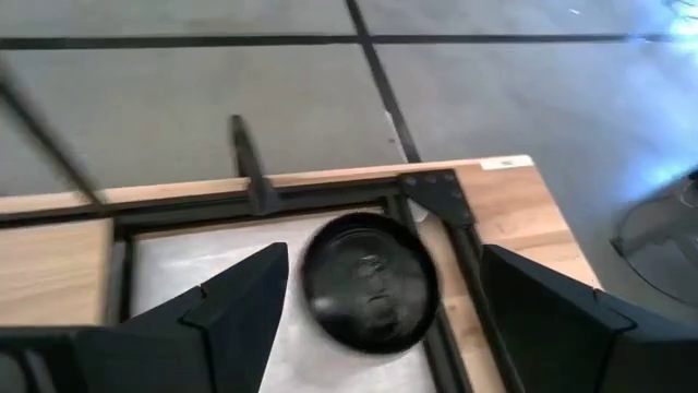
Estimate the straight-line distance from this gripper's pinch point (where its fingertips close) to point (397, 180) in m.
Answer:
0.25

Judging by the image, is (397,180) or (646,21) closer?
(397,180)

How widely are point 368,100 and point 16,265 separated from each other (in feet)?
4.45

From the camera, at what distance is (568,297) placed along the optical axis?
0.07 m

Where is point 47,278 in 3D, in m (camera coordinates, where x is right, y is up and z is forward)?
(-0.215, -0.057, 0.244)

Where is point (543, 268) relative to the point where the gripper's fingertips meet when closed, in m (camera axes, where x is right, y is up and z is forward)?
(0.036, 0.001, -0.023)

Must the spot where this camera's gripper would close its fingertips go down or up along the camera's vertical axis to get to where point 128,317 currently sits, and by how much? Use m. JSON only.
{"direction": "down", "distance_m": 0.066}

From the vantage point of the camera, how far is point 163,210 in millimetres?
285

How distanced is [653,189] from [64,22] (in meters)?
2.62

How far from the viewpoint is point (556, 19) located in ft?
6.77

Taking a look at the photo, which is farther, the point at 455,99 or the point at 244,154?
the point at 455,99

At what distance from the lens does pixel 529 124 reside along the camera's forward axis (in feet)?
5.17

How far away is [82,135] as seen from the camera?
1207 mm

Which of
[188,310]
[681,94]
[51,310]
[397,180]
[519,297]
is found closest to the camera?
[188,310]

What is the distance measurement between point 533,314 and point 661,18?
10.211ft

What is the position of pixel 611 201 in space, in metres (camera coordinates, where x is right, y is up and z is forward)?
(1.058, -0.015, 1.443)

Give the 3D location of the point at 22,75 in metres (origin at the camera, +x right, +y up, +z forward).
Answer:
(-1.232, 0.451, 1.296)

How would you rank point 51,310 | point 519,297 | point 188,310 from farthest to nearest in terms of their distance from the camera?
point 51,310 > point 519,297 > point 188,310

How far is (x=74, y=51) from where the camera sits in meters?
1.40

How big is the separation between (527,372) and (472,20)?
7.198 feet

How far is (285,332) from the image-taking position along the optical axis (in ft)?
0.97

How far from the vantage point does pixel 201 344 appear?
5.7 cm

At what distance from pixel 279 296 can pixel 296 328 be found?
0.22m

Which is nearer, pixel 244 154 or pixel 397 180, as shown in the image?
pixel 244 154

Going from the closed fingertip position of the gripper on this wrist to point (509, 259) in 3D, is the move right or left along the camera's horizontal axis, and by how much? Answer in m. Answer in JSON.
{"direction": "right", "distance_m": 0.030}

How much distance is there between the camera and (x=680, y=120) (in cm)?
176.4

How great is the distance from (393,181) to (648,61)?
241.8cm
